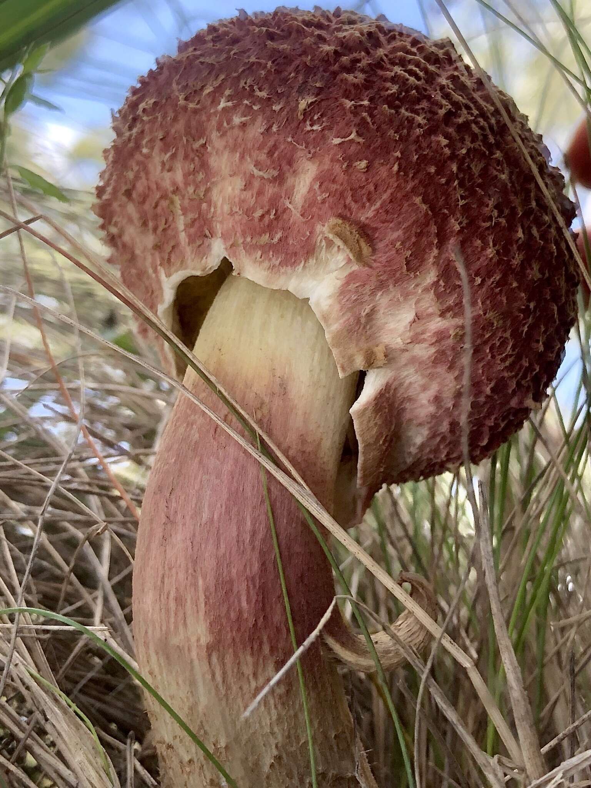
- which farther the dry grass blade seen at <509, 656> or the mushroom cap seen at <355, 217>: The mushroom cap
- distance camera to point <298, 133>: 123 mm
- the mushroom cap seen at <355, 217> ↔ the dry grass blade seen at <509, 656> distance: 72 mm
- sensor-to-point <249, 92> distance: 125 mm
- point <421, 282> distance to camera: 127 mm
